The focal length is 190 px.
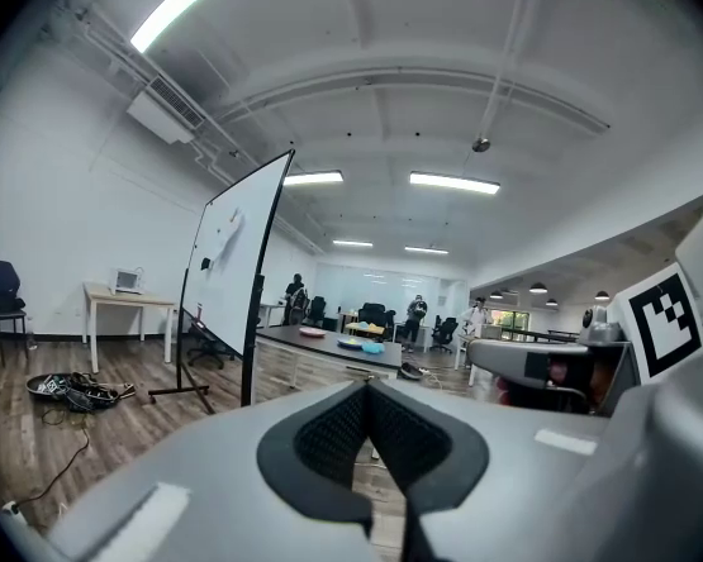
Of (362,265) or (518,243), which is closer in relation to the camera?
(518,243)

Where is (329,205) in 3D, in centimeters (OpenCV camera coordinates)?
(-61.4, -209.5, 514.1)

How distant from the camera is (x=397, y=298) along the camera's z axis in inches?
223.94

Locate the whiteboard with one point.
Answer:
[233, 266]

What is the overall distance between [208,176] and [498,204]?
18.600 feet

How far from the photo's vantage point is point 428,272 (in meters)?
5.589

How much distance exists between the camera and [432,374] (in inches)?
117.48

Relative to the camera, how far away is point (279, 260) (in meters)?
5.069

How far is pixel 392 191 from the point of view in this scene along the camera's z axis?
3.995 metres

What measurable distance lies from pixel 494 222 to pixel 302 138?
468.8 cm

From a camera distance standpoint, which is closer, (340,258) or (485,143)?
(485,143)

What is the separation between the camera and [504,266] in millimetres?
3625

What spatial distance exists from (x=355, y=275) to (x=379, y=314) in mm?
2501

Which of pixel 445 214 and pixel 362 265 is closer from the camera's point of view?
pixel 445 214

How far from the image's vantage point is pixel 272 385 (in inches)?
80.36

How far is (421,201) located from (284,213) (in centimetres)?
342.1

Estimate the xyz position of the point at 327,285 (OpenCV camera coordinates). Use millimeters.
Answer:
(-805, 145, 6352)

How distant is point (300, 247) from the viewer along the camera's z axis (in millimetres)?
5937
